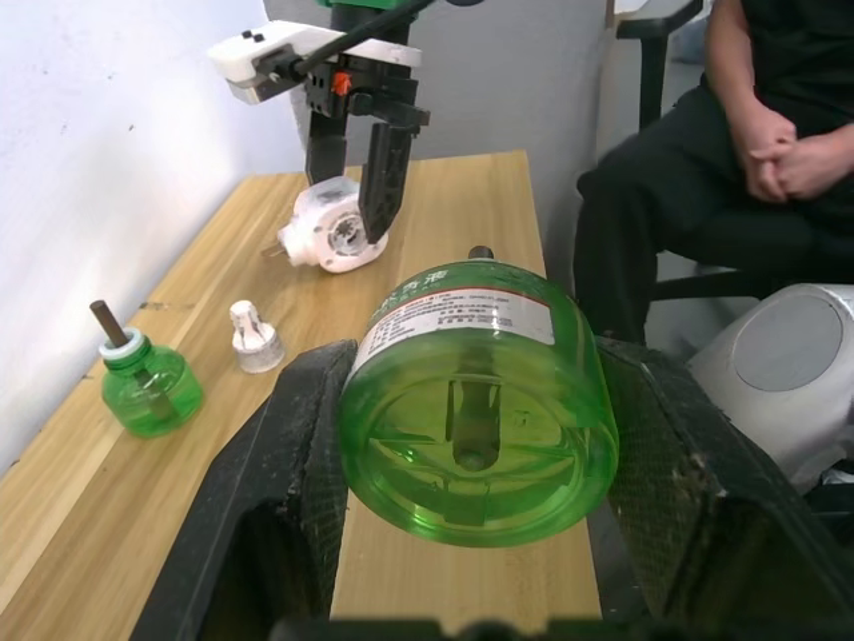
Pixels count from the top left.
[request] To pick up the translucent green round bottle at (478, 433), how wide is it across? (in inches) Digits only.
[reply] 1.6
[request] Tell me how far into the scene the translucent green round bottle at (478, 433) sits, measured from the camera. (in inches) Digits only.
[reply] 3.1
